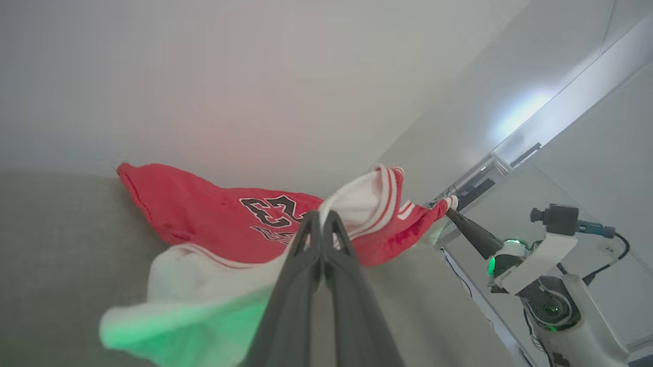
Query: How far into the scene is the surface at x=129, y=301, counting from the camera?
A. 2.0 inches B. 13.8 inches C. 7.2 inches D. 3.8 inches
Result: C.
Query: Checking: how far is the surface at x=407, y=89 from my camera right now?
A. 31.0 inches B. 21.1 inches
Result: B.
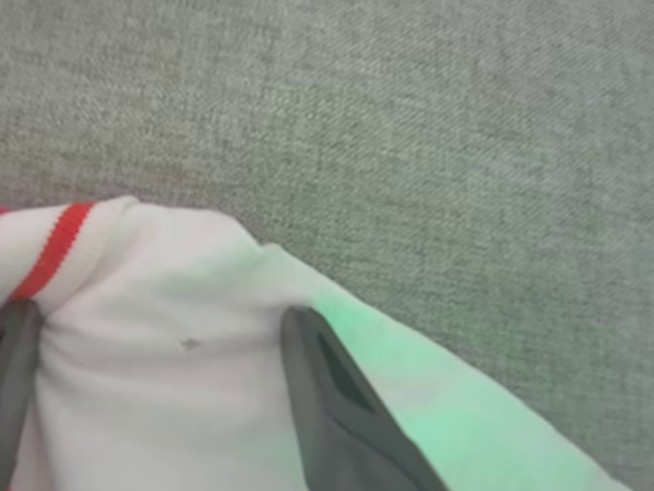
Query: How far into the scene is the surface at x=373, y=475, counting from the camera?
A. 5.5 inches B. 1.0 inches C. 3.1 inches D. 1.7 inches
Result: C.
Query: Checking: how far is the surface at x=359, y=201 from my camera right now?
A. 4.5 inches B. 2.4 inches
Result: A.
